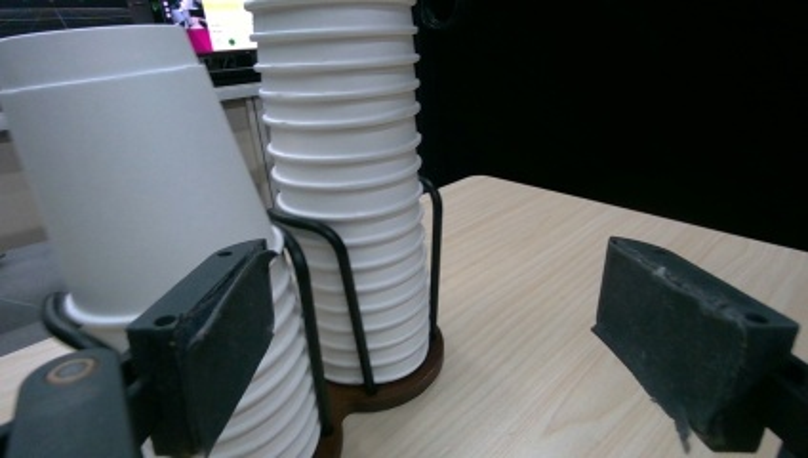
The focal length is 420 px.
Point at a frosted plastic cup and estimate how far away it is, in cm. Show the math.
Pixel: (372, 134)
Edges: (271, 138), (415, 127)
Apparent size = √((415 − 271)² + (138 − 127)²) = 144 px
Real size ≈ 7.6 cm
Depth = focal length × real size / apparent size = 420 × 7.6 / 144 = 22.2 cm
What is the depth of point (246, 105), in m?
1.60
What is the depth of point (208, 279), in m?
0.08
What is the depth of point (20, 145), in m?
0.14
